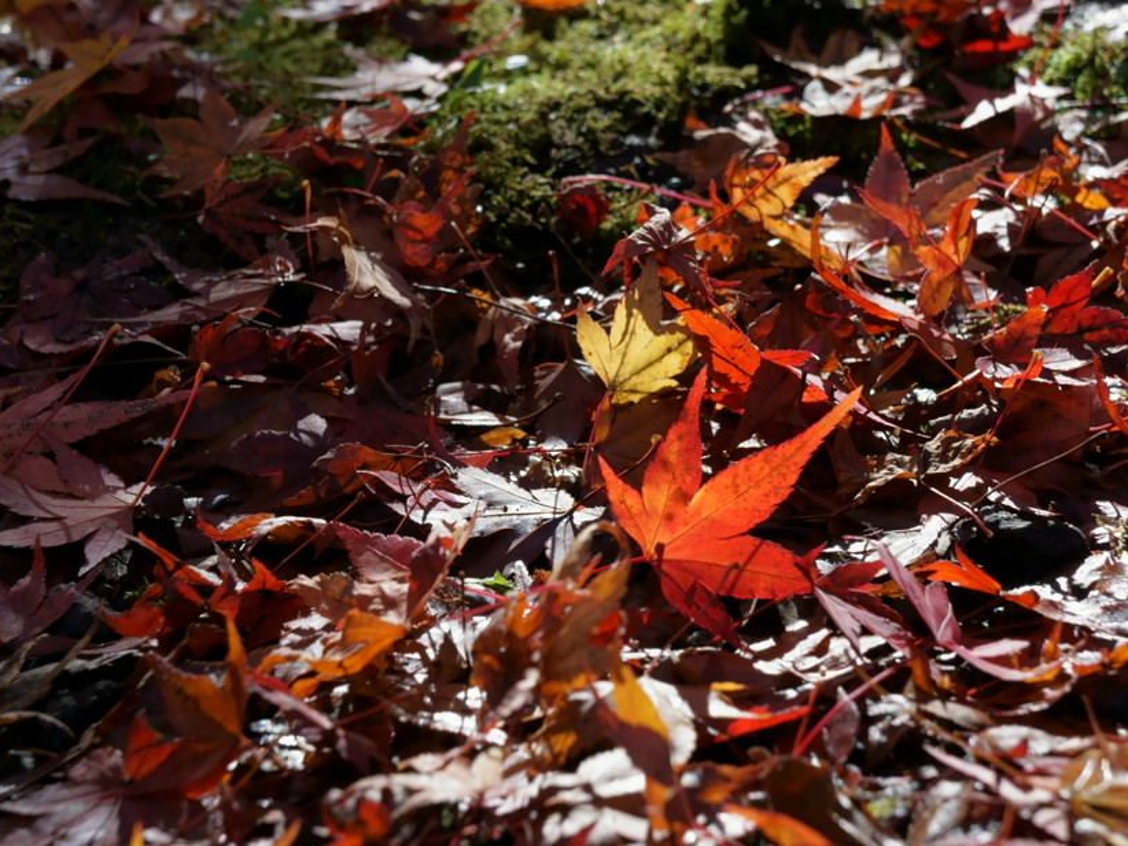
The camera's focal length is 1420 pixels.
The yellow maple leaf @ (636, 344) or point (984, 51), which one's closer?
the yellow maple leaf @ (636, 344)
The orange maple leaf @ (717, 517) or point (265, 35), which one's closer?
the orange maple leaf @ (717, 517)
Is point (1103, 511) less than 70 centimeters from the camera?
yes
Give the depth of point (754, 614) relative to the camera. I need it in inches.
13.6 inches
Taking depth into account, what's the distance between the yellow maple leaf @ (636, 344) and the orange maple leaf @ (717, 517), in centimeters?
5.9 centimeters
